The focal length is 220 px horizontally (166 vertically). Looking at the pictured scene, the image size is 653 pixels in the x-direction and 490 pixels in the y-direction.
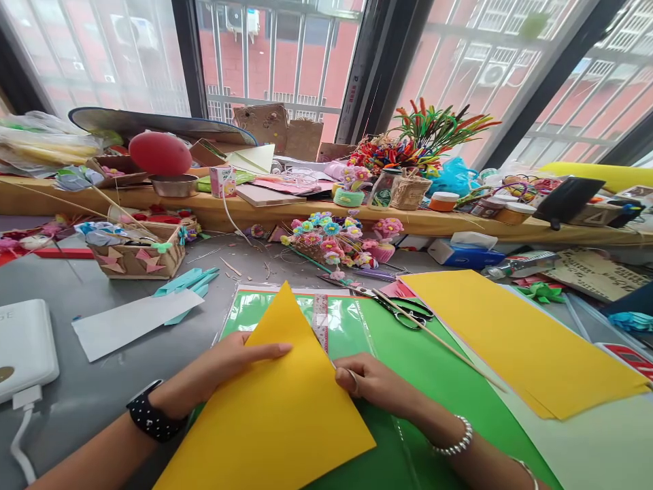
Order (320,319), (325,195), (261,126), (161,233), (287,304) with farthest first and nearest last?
(261,126), (325,195), (161,233), (320,319), (287,304)

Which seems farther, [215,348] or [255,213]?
[255,213]

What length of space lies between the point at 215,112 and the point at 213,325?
1.158 metres

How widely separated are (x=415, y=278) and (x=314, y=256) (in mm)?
232

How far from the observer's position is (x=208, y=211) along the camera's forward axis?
534mm

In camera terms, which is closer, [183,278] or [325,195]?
[183,278]

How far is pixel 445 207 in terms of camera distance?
0.619 metres

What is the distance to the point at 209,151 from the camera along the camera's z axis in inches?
22.43

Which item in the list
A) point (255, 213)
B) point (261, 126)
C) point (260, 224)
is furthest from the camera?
point (261, 126)

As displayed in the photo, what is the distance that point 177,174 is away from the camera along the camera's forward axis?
17.35 inches

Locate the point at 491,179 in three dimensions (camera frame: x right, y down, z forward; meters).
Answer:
(0.699, -0.374, 0.998)

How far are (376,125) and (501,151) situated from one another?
60.0 centimetres

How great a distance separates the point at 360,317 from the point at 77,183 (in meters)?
0.526

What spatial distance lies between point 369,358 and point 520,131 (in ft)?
4.416

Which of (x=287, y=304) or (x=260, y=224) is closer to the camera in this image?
(x=287, y=304)

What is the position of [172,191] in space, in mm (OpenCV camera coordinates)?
(-342, -159, 439)

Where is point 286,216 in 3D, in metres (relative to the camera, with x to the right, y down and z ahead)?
(-0.102, -0.093, 0.524)

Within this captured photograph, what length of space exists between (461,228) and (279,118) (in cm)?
91.6

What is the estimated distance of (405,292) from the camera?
0.460 meters

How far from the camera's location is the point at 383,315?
1.252ft

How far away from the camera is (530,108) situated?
0.935 m

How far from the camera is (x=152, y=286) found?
0.339 m

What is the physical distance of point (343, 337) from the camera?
32.7 cm
